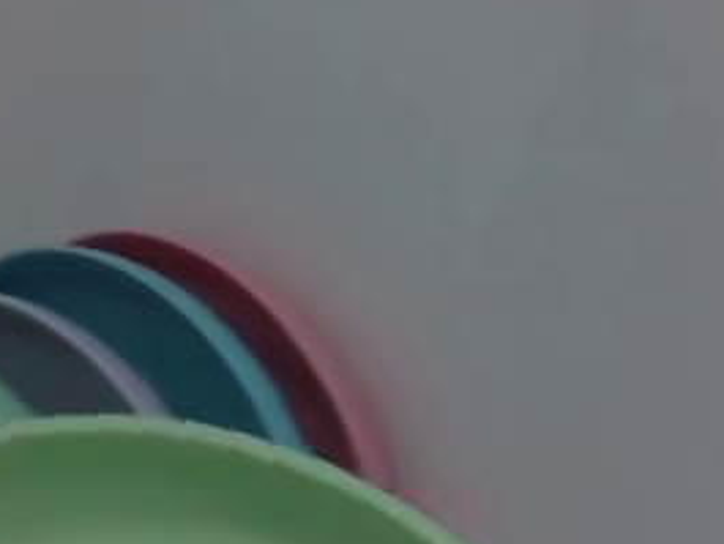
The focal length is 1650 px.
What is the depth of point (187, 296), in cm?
46.9
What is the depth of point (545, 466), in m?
0.458
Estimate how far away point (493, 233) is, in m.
0.451
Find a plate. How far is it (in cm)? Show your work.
Location: (143, 318)
Edge pixels: (19, 252), (294, 424)
Size in pixels = √((294 - 19)² + (424 - 252)²) = 324 px
Actual size ≈ 9.6 cm
Depth = focal length · actual size / size in pixels = 1650 · 9.6 / 324 = 48.9 cm
